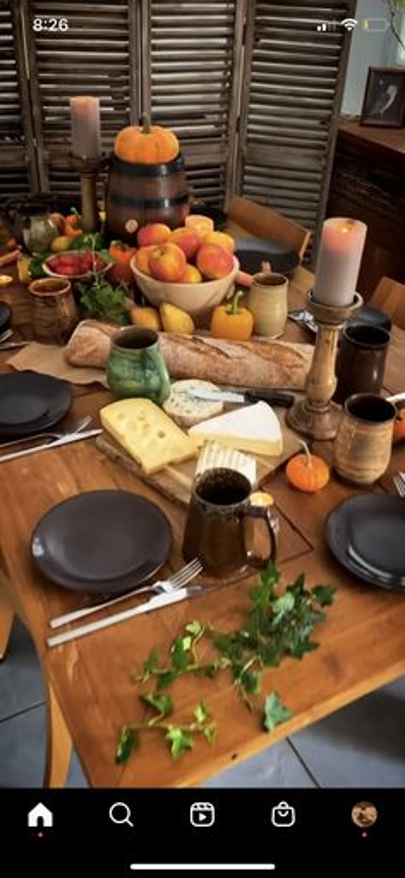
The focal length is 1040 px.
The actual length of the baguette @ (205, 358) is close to 41 centimetres.
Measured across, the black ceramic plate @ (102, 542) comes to 19 centimetres.
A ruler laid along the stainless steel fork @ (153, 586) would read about 21 centimetres.
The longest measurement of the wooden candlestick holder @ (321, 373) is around 21 centimetres.
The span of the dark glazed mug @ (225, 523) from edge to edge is 12 centimetres.
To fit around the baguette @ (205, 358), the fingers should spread 7 centimetres.
